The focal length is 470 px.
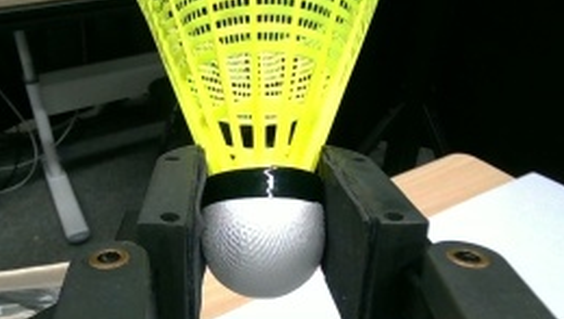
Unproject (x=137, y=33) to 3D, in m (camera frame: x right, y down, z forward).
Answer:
(-0.524, -0.456, 1.685)

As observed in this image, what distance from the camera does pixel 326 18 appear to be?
9.4 centimetres

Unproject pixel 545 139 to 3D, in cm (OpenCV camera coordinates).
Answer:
(63.7, -4.5, 122.4)

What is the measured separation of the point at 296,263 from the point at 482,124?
4.728ft

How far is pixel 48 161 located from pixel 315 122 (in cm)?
171.1

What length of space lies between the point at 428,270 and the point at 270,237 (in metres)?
0.029

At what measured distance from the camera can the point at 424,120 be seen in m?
1.624

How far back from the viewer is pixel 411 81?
1.544 m

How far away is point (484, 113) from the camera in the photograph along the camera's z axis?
1390 mm

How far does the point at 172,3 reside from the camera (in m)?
0.091

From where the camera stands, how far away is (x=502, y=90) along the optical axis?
1314 mm

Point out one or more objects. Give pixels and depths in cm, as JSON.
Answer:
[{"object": "shuttlecock", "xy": [263, 33], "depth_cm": 9.1}]

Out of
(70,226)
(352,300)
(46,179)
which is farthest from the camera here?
(46,179)

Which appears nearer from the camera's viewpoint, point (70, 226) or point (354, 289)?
point (354, 289)

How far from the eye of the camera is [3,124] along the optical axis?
1.711m

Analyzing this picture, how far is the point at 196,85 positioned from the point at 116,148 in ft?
6.183

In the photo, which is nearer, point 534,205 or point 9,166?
point 534,205

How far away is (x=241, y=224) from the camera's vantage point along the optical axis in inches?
3.50
